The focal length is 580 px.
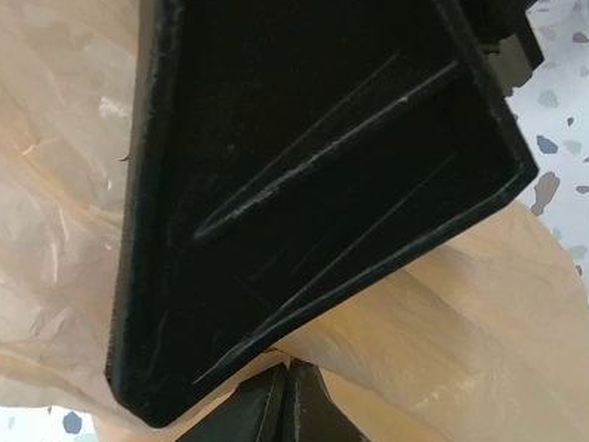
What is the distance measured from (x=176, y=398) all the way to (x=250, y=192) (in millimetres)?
38

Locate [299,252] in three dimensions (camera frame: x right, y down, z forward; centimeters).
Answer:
(0.1, 0.5, 9.5)

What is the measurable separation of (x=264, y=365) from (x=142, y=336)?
4.2 cm

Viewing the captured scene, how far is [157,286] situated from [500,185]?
5.7 cm

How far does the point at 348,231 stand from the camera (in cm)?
9.7

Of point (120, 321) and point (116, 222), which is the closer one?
point (120, 321)

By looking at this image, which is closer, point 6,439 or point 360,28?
point 360,28

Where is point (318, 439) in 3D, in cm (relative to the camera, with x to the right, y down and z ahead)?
(0.4, 3.4, 8.7)

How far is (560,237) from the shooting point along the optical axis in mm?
307

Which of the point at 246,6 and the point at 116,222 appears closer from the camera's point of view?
the point at 246,6

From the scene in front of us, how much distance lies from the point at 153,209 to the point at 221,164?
1.2 centimetres

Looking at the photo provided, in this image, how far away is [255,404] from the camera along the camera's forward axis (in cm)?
10.3

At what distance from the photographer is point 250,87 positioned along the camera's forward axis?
0.09 metres

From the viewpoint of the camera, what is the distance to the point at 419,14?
0.267ft

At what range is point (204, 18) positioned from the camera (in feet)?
0.26

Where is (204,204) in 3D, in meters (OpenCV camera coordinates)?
(-0.013, -0.002, 0.089)

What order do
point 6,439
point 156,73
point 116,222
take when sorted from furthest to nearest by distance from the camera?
point 6,439
point 116,222
point 156,73

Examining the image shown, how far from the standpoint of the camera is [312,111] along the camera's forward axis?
89 millimetres

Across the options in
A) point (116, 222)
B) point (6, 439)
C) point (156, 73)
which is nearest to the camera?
point (156, 73)

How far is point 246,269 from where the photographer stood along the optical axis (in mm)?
94

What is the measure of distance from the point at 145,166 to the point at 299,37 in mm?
28

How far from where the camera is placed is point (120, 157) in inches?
5.47
